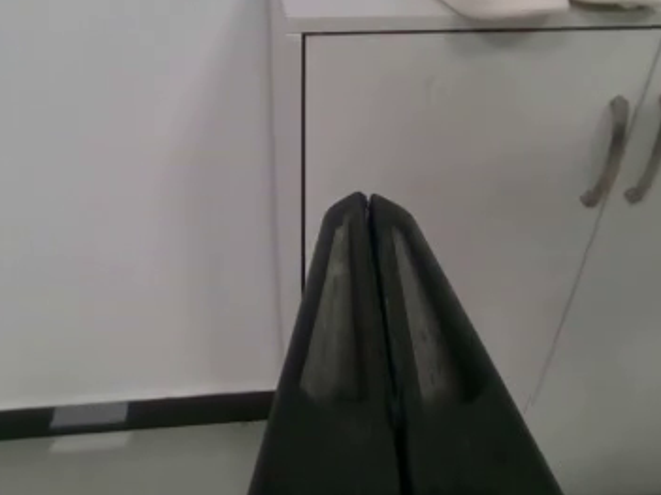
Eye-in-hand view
| depth of the spot at pixel (548, 317) (centimeters) | 50.2 |
| larger camera distance the spot at pixel (483, 198) or the spot at pixel (419, 12) | spot at pixel (483, 198) |
| camera depth of the spot at pixel (469, 78) (centimeters) | 36.0 |
